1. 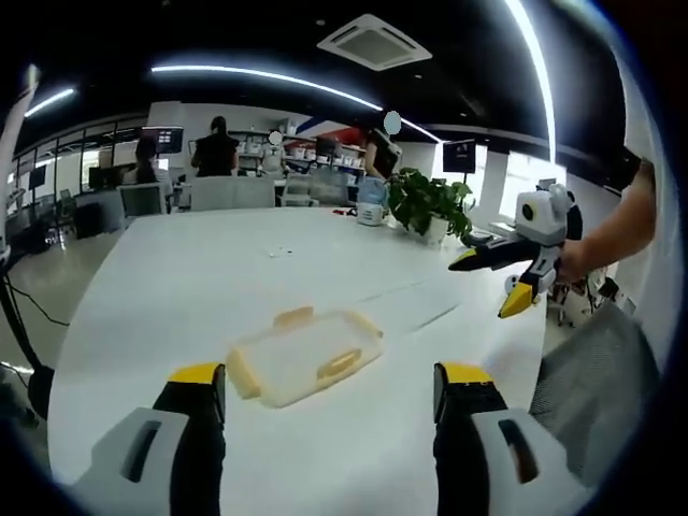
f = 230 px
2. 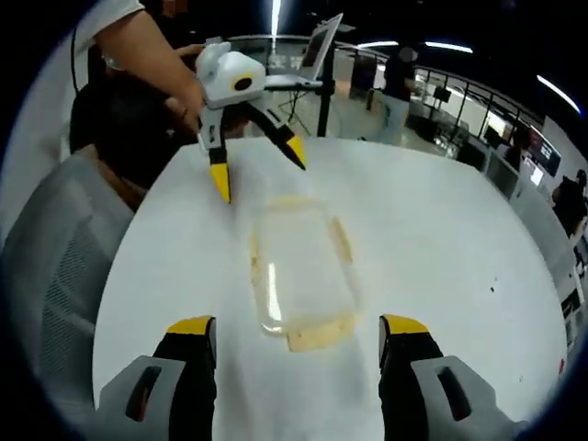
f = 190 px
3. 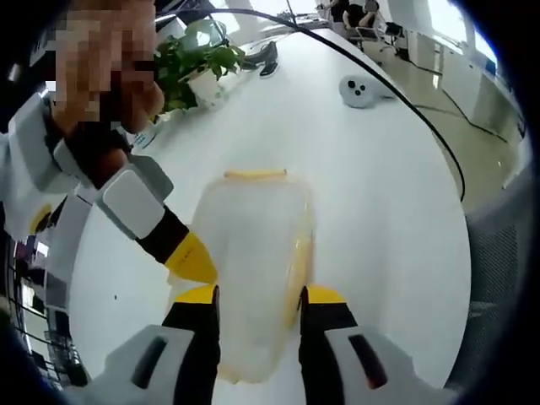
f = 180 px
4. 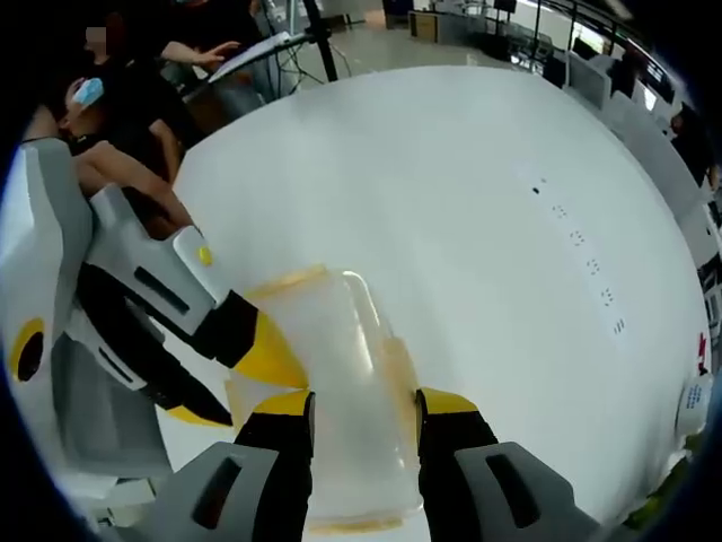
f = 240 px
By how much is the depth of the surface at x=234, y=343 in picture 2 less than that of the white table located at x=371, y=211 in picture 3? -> 2.7 cm
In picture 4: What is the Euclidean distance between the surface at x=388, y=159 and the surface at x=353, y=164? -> 4.7 cm
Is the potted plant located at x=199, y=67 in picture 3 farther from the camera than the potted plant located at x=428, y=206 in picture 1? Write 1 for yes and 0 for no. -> 0
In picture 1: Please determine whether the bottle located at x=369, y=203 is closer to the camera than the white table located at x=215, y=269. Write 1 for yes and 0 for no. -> 0
